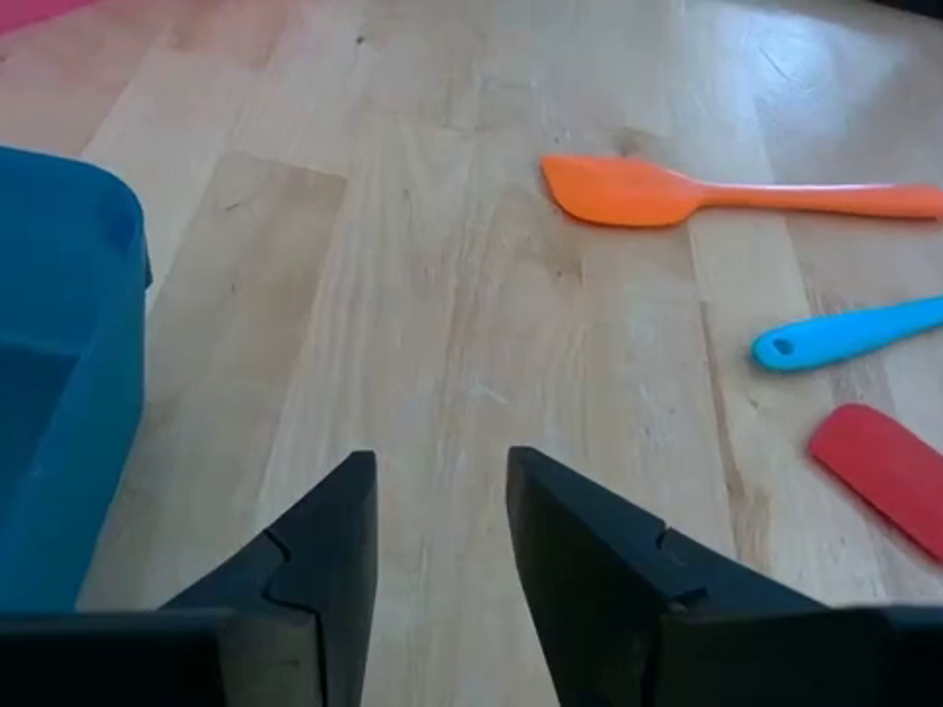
1. Would the NumPy slice img[:, img.shape[1] // 2:] include the red spatula near x=869, y=450?
yes
2. Scanning the photo bottom row first and moving up, which gets encountered later, the blue spatula near x=816, y=342 or the orange spatula near x=611, y=189?
the orange spatula
3. If the orange spatula near x=611, y=189 and the red spatula near x=869, y=450 were both pushed leftward across the camera's view, which of the red spatula near x=869, y=450 or the orange spatula near x=611, y=189 would be in the lead?
the orange spatula
4. Poking the blue spatula near x=816, y=342 so it drifts toward the orange spatula near x=611, y=189: right or left side, as the camera sees it?
right
5. If a horizontal line sweeps up the photo from its bottom edge, which would it touch first, the blue spatula near x=816, y=342 or the orange spatula near x=611, y=189?
the blue spatula
6. Which way should the blue spatula near x=816, y=342 be pushed to move it toward the middle of the photo, left or right?
left
